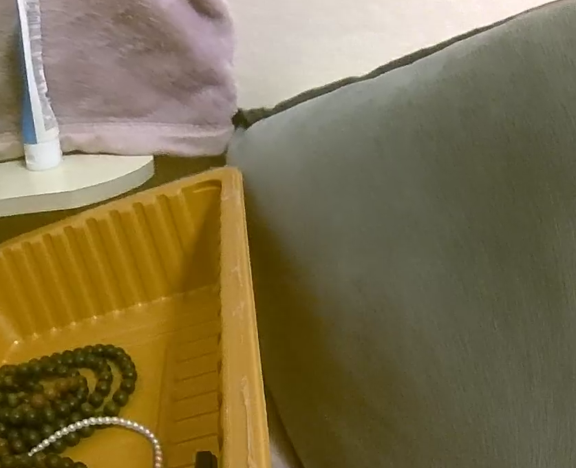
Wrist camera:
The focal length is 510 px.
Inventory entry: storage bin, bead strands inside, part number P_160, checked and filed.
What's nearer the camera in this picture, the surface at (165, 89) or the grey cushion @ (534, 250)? the grey cushion @ (534, 250)
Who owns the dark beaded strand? Can't tell from the photo
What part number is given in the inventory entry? P_160
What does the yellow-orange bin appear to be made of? Molded plastic
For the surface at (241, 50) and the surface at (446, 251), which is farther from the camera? the surface at (241, 50)
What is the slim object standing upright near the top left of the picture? It looks like a white and blue squeeze tube standing on its cap.
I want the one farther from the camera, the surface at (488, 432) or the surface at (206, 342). the surface at (206, 342)
